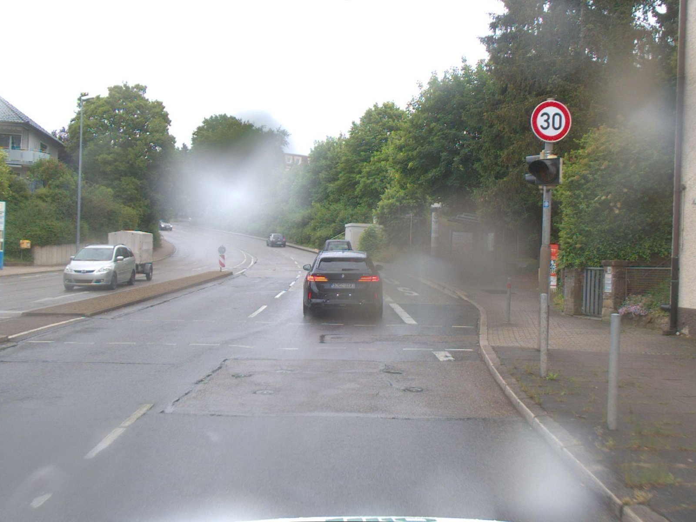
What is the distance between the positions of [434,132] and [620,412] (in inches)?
1325

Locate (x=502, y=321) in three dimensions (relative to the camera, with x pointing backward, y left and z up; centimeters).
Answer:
(-1595, -350, -130)

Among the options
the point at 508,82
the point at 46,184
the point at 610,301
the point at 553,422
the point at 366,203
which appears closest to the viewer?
the point at 553,422

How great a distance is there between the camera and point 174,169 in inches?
2425

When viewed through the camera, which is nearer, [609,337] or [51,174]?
[609,337]

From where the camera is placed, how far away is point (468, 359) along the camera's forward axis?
10.7 m

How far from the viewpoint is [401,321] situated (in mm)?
15704

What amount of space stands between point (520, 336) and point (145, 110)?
5260 cm

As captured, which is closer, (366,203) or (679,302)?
(679,302)

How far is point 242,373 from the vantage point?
9285 millimetres

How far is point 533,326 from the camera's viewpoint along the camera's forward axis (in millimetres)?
14690

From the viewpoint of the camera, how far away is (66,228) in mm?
44199

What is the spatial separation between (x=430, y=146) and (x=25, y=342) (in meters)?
32.4

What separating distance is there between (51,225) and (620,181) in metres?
35.7

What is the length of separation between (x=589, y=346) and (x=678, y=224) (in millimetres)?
3015

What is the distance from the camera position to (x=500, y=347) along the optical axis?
11.1 meters

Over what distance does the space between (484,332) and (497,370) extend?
4.94m

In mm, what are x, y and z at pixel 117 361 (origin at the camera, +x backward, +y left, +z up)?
(-10265, 3375, -1401)

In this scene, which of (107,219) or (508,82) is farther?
(107,219)

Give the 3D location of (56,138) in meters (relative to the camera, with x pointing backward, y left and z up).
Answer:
(-69.37, 28.86, 11.59)

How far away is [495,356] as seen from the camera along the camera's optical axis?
1023 centimetres

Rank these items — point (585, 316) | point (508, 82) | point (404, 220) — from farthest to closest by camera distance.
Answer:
point (404, 220), point (585, 316), point (508, 82)

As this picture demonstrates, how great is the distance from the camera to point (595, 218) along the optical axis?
16846 mm
